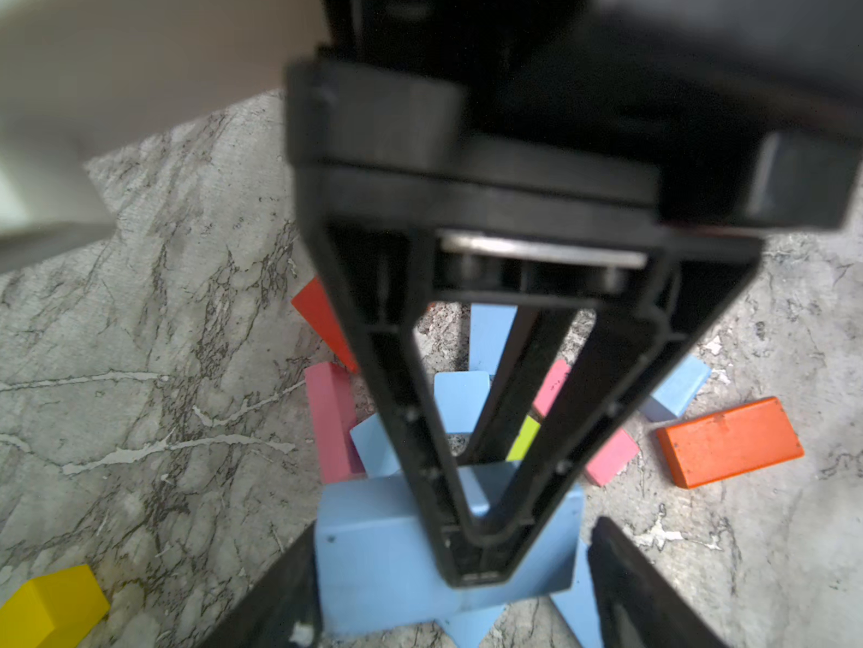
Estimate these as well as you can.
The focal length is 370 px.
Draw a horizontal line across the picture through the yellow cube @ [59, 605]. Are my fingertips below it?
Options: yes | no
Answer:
no
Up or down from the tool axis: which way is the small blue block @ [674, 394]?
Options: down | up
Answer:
down
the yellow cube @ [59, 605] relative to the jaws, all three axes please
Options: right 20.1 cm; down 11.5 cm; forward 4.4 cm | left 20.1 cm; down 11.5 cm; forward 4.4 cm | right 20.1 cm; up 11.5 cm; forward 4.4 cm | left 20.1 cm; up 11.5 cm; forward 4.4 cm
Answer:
left 20.1 cm; down 11.5 cm; forward 4.4 cm
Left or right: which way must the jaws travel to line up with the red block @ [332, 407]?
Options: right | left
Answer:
left
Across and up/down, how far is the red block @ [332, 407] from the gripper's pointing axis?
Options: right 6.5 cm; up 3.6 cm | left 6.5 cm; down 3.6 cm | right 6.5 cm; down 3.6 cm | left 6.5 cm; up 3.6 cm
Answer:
left 6.5 cm; down 3.6 cm
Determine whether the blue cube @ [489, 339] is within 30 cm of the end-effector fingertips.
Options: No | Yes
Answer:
Yes
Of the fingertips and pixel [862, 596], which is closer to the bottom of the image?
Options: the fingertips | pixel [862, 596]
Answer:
pixel [862, 596]
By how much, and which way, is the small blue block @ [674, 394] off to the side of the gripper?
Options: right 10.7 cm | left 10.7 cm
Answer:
right 10.7 cm
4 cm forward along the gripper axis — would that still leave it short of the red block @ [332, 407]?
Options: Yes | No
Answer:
Yes
